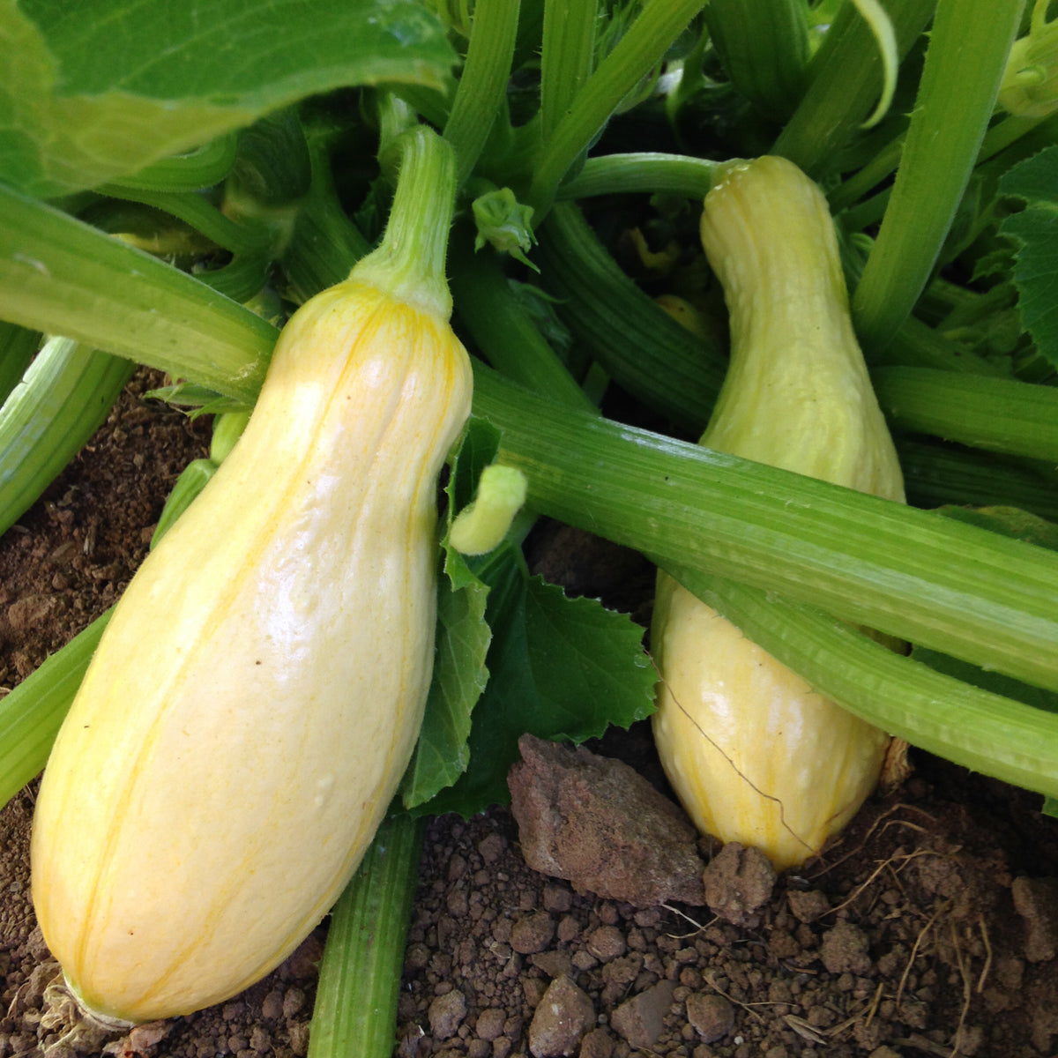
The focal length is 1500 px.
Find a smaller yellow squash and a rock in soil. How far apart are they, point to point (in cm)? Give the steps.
Smaller yellow squash: at (800, 427), depth ≈ 41.0 cm
Rock in soil: at (601, 825), depth ≈ 39.5 cm
Difference across the image ≈ 12.0 cm
Depth difference = 41.0 - 39.5 = 1.5 cm
Total distance = √(difference across the image² + depth difference²) = √(12.0² + 1.5²) = 12.1 cm
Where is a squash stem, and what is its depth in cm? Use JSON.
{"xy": [417, 227], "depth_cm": 36.8}
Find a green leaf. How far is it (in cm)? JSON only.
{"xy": [455, 641], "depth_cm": 37.4}
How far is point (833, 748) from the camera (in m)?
0.40
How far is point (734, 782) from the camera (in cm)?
40.0
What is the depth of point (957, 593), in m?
0.35
